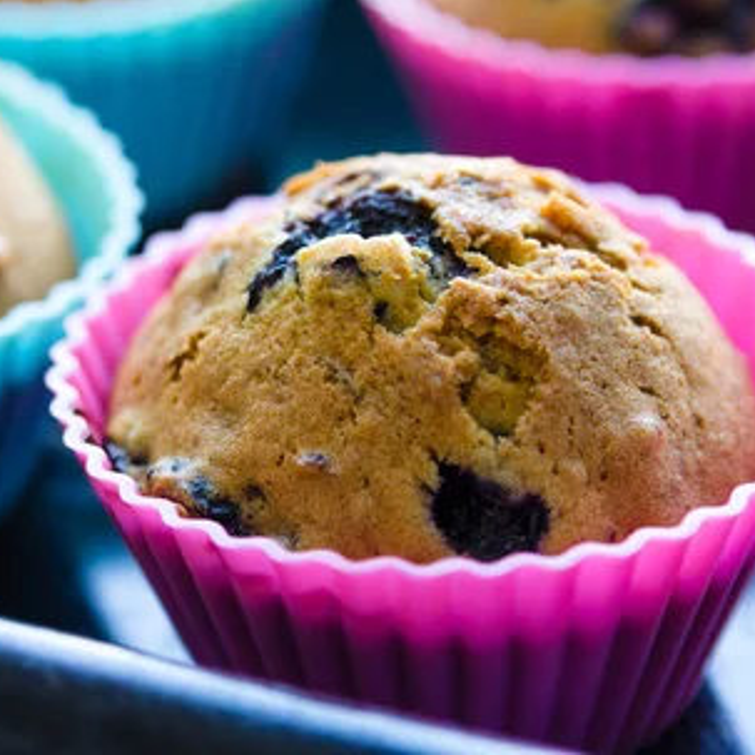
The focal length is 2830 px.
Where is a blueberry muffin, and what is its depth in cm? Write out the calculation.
Location: (437, 370)
Opposite edges: (123, 365), (751, 384)
Size in pixels = √((751 − 123)² + (384 − 365)²) = 628 px
Real size ≈ 5.4 cm
Distance from the camera = focal length × real size ÷ size in pixels = 2830 × 5.4 ÷ 628 = 24.3 cm
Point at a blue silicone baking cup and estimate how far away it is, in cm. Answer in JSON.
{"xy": [138, 43], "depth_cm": 33.9}
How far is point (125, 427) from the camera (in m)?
0.255
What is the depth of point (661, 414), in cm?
24.1
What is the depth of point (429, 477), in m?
0.237
